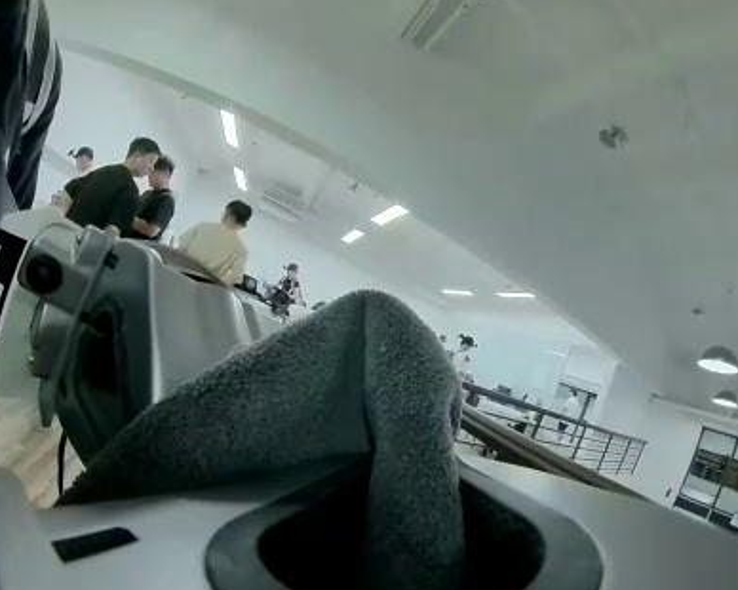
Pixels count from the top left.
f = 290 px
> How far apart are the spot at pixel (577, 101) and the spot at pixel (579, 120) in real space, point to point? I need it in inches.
~8.1 in.
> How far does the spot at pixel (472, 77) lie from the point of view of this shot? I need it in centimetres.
~214.8 cm.
